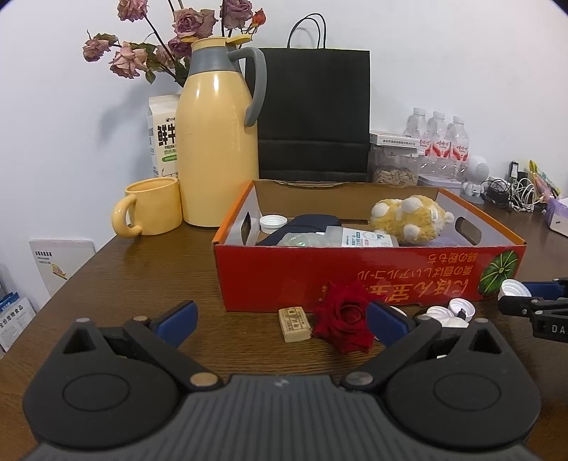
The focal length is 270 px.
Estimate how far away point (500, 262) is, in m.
0.206
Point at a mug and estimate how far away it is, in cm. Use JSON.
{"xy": [153, 209], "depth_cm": 38.2}
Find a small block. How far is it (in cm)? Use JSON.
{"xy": [294, 319], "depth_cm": 21.4}
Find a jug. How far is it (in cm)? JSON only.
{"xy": [216, 156], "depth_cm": 37.6}
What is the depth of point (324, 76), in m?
0.456
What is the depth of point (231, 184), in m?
0.399
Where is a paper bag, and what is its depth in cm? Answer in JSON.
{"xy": [312, 117], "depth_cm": 49.1}
